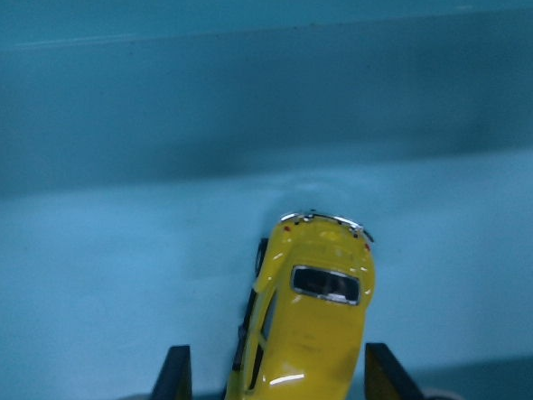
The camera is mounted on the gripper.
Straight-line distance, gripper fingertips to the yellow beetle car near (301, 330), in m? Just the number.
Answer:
0.021
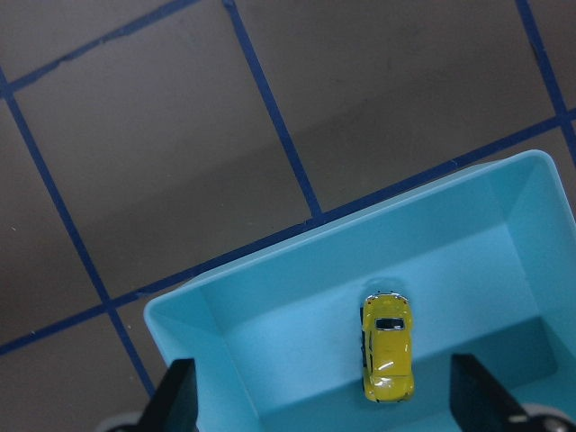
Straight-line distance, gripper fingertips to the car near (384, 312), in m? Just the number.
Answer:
0.232
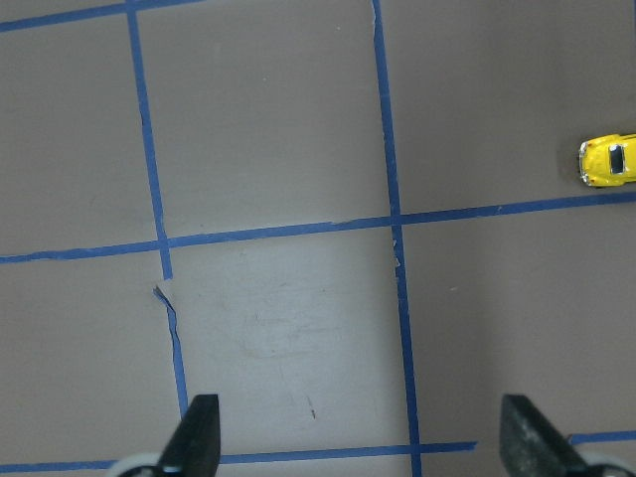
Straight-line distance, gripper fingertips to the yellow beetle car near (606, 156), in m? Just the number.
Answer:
0.389
